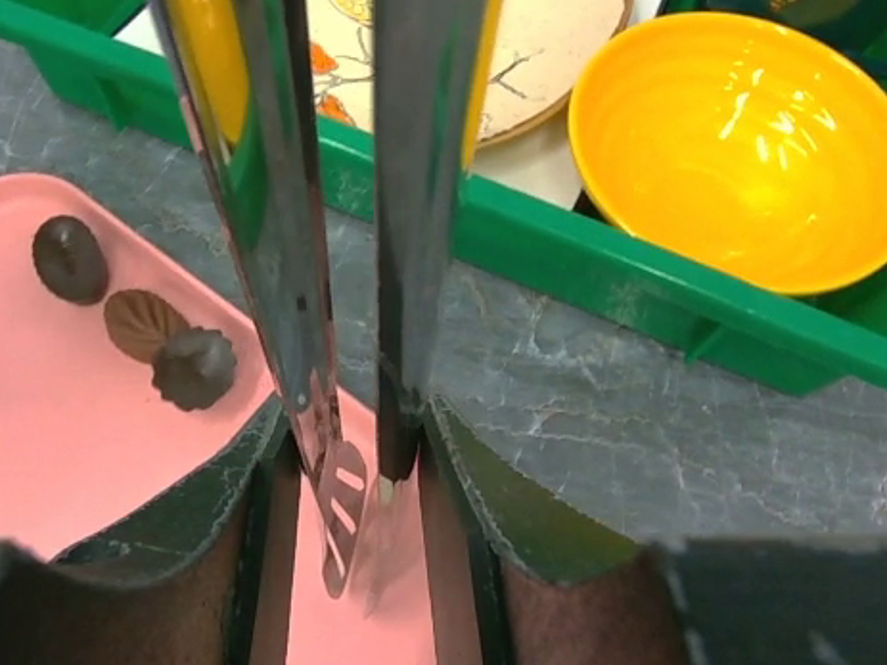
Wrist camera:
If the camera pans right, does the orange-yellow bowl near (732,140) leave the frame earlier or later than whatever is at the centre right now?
later
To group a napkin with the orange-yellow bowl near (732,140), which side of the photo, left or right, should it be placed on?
right
